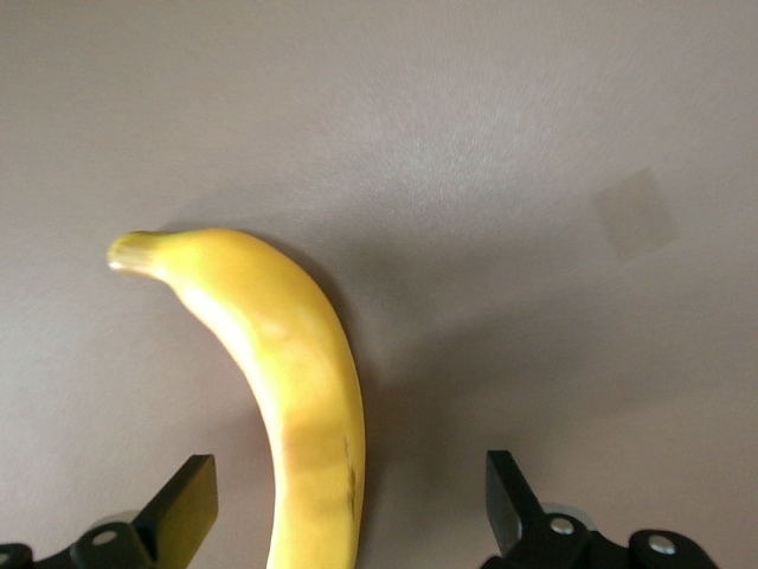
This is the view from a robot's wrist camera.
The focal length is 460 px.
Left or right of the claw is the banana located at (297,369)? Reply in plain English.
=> The banana located at (297,369)? left.
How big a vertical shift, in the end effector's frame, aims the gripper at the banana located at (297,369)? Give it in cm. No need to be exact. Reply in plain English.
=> Moving 3 cm up aligns it.
